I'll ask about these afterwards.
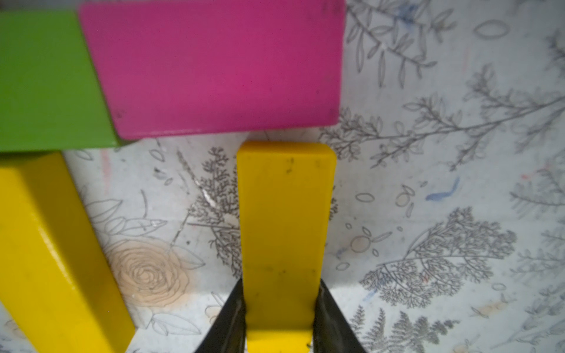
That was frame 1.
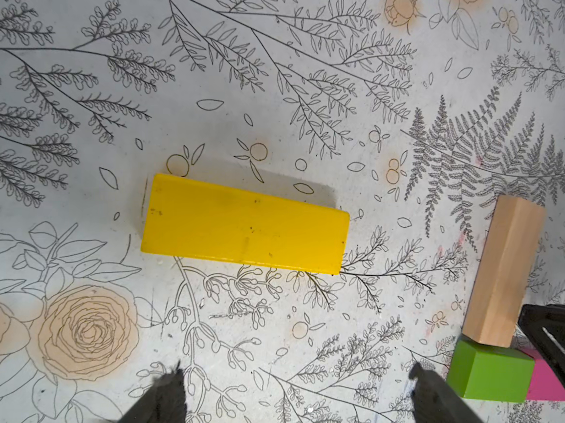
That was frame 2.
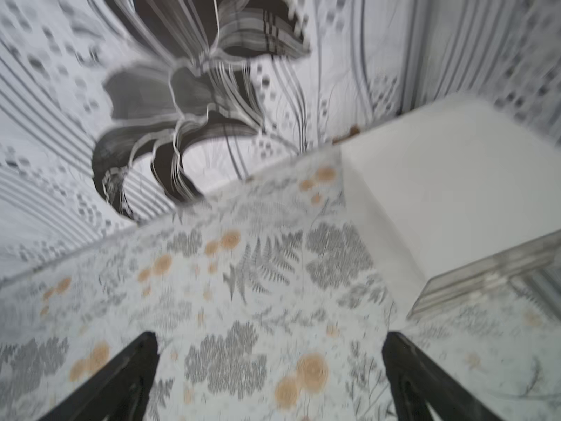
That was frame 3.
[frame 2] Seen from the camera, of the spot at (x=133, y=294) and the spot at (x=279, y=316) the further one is the spot at (x=279, y=316).
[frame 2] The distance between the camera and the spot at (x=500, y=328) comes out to 8 inches.
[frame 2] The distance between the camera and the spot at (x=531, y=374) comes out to 9 inches.
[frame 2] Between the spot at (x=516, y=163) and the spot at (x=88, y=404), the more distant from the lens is the spot at (x=516, y=163).
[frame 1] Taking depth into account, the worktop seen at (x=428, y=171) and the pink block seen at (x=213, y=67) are 3 inches apart.
